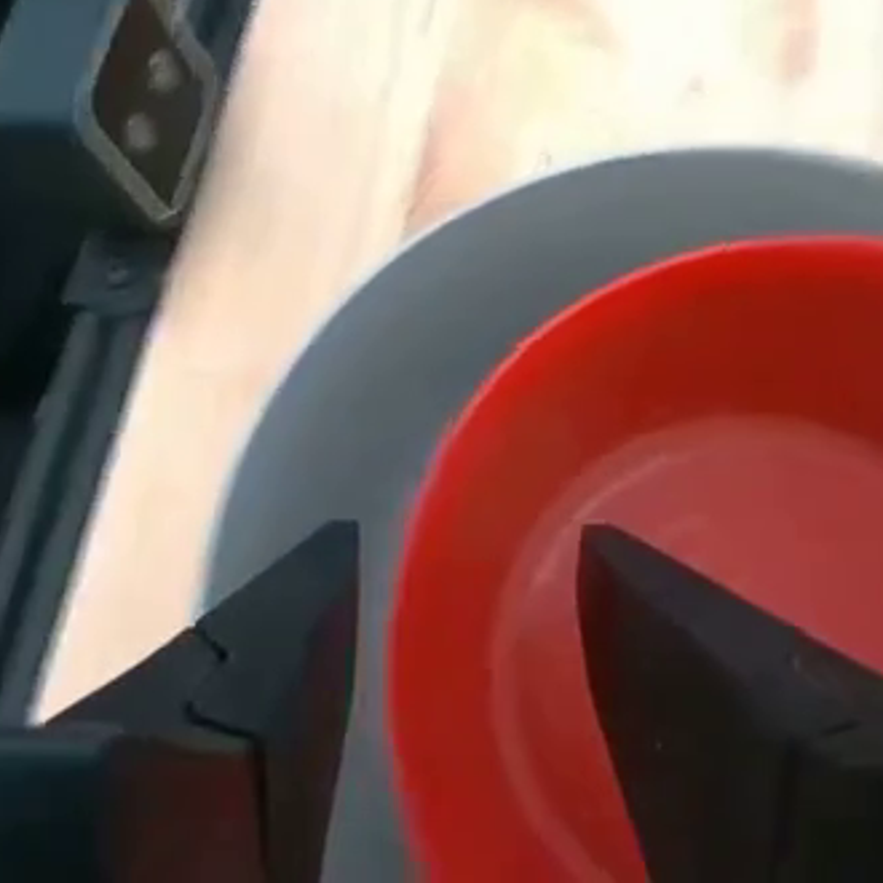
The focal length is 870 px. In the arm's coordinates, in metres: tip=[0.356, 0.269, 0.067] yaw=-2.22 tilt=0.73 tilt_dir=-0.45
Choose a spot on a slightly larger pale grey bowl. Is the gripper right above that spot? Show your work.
Slightly larger pale grey bowl: at (354, 378)
Spot straight below the gripper: (499, 582)
Error right in the image ≈ -0.023 m
Error up in the image ≈ 0.035 m
Image right, in the arm's axes = (cos(yaw), sin(yaw)) = (cos(-2.22), sin(-2.22)) = (-0.605, -0.797)
Image up, in the arm's axes = (-sin(yaw), cos(yaw)) = (0.797, -0.605)
Move = error right * image right + error up * image up = -0.023 * (-0.605, -0.797) + 0.035 * (0.797, -0.605) = (0.042, -0.003) m
Goal = tip + move = (0.356, 0.269) + (0.042, -0.003) = (0.398, 0.266) m
Distance to move = sqrt(0.042^2 + (-0.003)^2) = 0.042 m
Lined up (within 0.02 m)? 0.042 >= 0.02, so no
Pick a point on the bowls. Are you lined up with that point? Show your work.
Bowls: at (758, 563)
Spot straight below the gripper: (499, 582)
Error right in the image ≈ 0.041 m
Error up in the image ≈ 0.004 m
Image right, in the arm's axes = (cos(yaw), sin(yaw)) = (cos(-2.22), sin(-2.22)) = (-0.605, -0.797)
Image up, in the arm's axes = (-sin(yaw), cos(yaw)) = (0.797, -0.605)
Move = error right * image right + error up * image up = 0.041 * (-0.605, -0.797) + 0.004 * (0.797, -0.605) = (-0.022, -0.035) m
Goal = tip + move = (0.356, 0.269) + (-0.022, -0.035) = (0.334, 0.234) m
Distance to move = sqrt((-0.022)^2 + (-0.035)^2) = 0.041 m
Lined up (within 0.02 m)? 0.041 >= 0.02, so no
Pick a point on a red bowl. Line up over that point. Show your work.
Red bowl: at (838, 509)
Spot straight below the gripper: (499, 582)
Error right in the image ≈ 0.054 m
Error up in the image ≈ 0.012 m
Image right, in the arm's axes = (cos(yaw), sin(yaw)) = (cos(-2.22), sin(-2.22)) = (-0.605, -0.797)
Image up, in the arm's axes = (-sin(yaw), cos(yaw)) = (0.797, -0.605)
Move = error right * image right + error up * image up = 0.054 * (-0.605, -0.797) + 0.012 * (0.797, -0.605) = (-0.023, -0.050) m
Goal = tip + move = (0.356, 0.269) + (-0.023, -0.050) = (0.333, 0.219) m
Distance to move = sqrt((-0.023)^2 + (-0.050)^2) = 0.055 m
Already lined up (within 0.02 m)? 0.055 >= 0.02, so no
